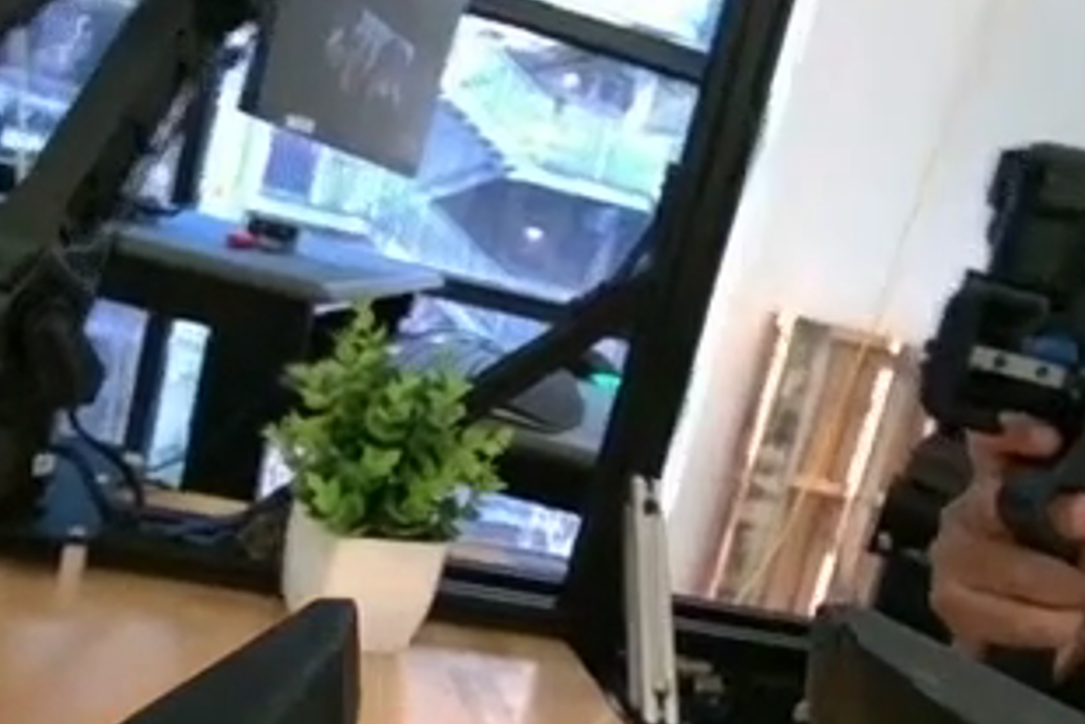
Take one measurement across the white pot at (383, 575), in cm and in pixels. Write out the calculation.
Real span ≈ 8.1 cm
Opposite edges: (284, 563), (429, 604)
Span in the image = √((429 - 284)² + (604 - 563)²) = 151 px
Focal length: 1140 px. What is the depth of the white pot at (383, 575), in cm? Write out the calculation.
Depth = focal length · real span / span in the image = 1140 · 8.1 / 151 = 61.2 cm
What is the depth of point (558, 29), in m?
3.43
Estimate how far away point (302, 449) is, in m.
0.59
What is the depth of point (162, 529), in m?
0.66
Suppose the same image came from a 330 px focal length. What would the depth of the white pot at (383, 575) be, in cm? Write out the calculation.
Depth = focal length · real span / span in the image = 330 · 8.1 / 151 = 17.7 cm
